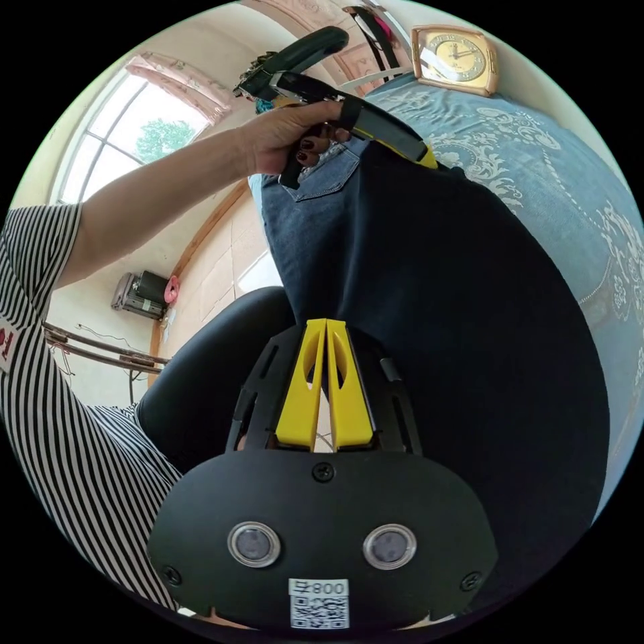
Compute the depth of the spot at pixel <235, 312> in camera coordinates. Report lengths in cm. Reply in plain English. Depth: 25.7 cm.
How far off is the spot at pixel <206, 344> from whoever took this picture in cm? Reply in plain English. The depth is 23.6 cm.
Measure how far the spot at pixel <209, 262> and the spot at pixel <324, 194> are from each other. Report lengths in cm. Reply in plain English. 242.3 cm or so.
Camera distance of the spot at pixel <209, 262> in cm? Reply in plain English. 207.6 cm, roughly.
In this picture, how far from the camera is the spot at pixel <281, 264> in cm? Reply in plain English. Close to 25.9 cm.
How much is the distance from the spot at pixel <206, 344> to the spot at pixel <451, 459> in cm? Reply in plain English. It's about 31.3 cm.
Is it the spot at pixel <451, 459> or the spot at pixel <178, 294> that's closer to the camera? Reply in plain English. Closer: the spot at pixel <451, 459>
